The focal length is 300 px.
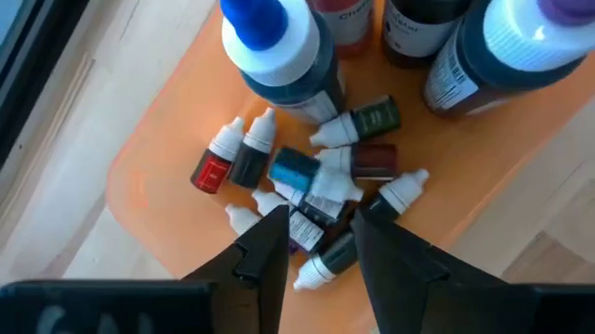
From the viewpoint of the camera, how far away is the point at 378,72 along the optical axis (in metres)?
0.168

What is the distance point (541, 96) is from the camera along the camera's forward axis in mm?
152

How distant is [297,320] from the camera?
18.6 centimetres

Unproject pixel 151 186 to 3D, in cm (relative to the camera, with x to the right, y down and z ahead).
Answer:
(-10.2, 1.2, 20.6)

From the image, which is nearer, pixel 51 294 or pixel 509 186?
pixel 51 294

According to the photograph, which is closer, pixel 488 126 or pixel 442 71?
pixel 442 71

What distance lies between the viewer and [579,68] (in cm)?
14.8

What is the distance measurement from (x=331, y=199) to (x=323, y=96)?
57mm

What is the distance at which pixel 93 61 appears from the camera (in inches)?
8.31

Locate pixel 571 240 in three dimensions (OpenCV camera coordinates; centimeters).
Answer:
(13.8, 3.6, 15.2)

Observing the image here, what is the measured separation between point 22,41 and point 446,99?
0.882 feet

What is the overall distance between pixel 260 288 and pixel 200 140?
155 mm

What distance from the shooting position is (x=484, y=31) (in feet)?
0.275

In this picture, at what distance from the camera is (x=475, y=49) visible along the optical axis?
0.090m

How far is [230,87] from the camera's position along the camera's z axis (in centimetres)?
18.8

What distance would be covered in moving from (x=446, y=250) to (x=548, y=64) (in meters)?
0.114

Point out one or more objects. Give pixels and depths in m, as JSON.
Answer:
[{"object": "food coloring bottles", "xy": [307, 172], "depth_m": 0.153}, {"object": "blue cap", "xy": [271, 42], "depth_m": 0.082}, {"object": "orange tray", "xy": [140, 186], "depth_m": 0.207}, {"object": "white cap", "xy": [321, 264], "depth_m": 0.161}]

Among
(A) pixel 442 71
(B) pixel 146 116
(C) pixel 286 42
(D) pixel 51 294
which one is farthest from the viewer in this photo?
(B) pixel 146 116
